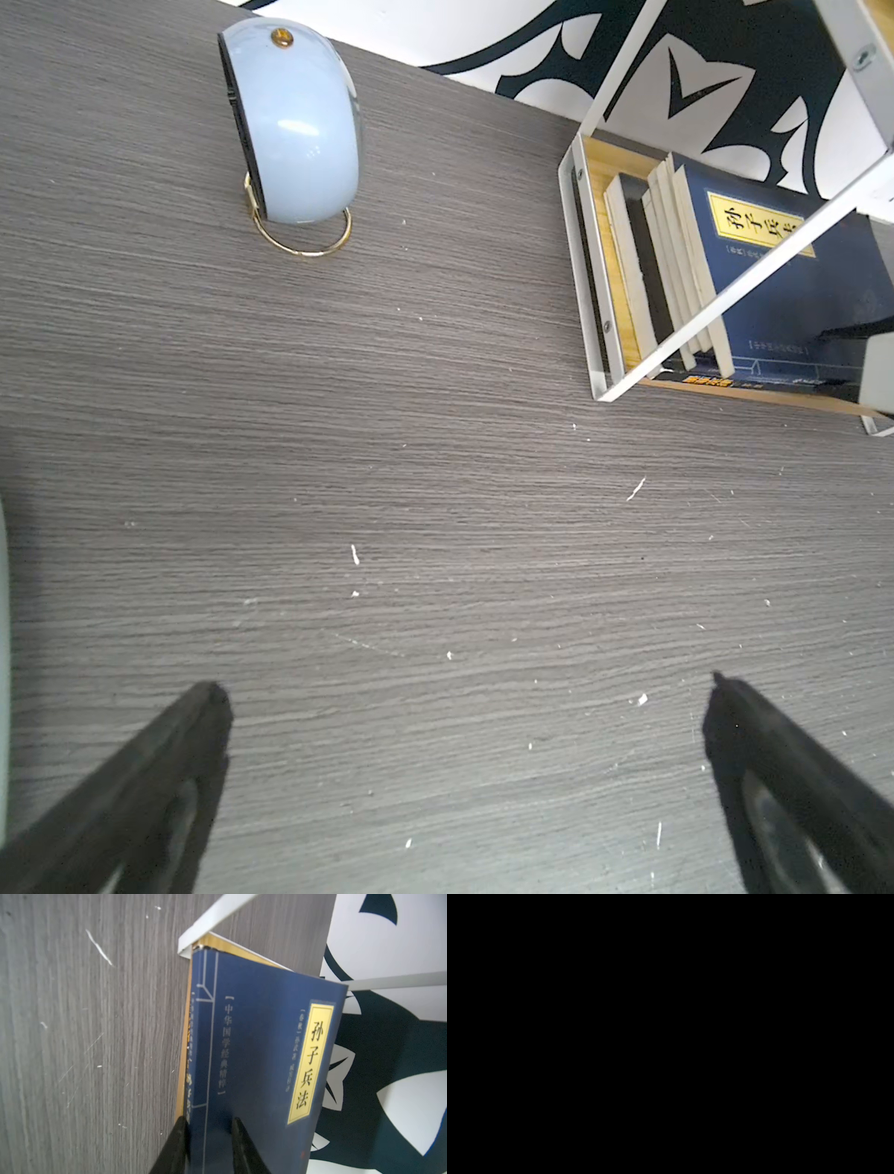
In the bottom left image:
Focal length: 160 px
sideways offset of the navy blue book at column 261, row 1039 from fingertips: Right: 0.029 m.
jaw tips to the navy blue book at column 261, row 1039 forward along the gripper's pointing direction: 0.018 m.
